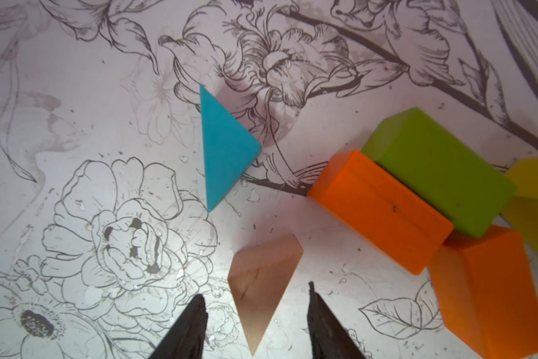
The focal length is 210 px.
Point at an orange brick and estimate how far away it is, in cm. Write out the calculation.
Location: (381, 210)
Endpoints: (361, 235), (400, 183)
Span in the image = √((400 - 361)² + (235 - 183)²) = 65 px
Actual span ≈ 3.0 cm
Distance = focal length · actual span / span in the image = 210 · 3.0 / 65 = 9.7 cm
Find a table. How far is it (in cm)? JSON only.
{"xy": [56, 98], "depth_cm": 13.1}
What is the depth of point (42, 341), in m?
0.141
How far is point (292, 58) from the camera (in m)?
0.127
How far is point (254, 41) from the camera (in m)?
0.127
